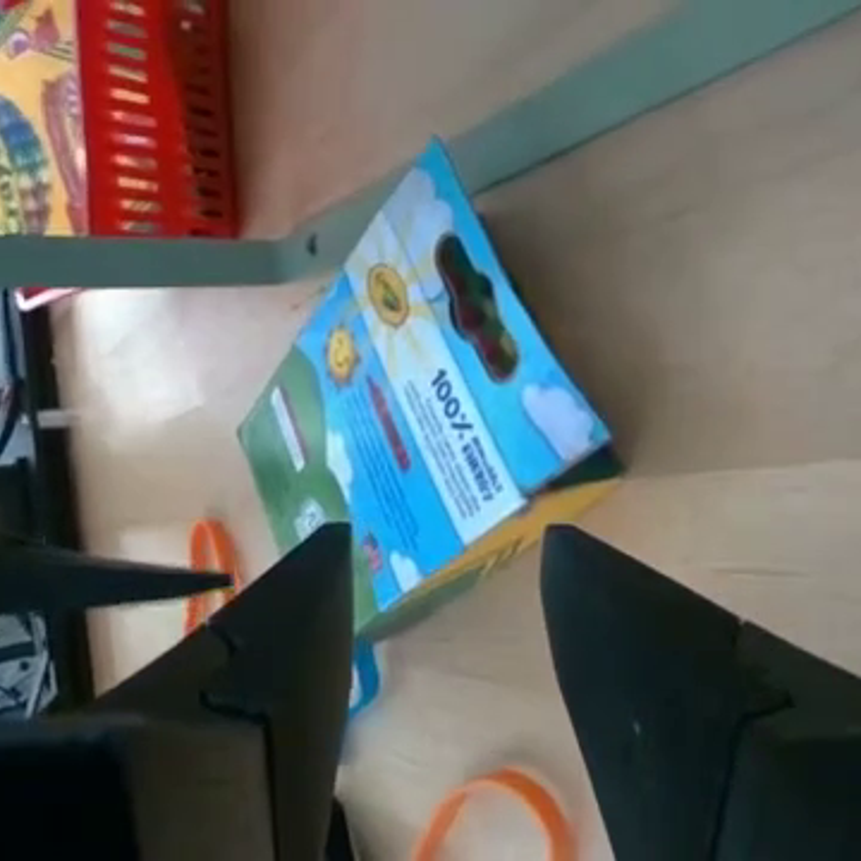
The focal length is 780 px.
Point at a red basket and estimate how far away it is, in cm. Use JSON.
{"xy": [151, 39], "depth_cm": 29.4}
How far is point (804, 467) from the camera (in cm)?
12.6
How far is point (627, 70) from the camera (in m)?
0.147
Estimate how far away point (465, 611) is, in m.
0.201
